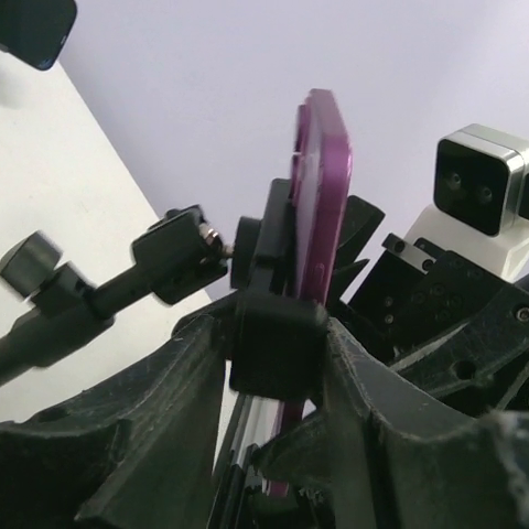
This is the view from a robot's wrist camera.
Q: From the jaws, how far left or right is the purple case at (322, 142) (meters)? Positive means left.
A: -0.014
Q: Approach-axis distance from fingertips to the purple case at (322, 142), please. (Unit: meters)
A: 0.019
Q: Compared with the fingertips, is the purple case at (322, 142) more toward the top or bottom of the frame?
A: top
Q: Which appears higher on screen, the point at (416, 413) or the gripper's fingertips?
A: the gripper's fingertips
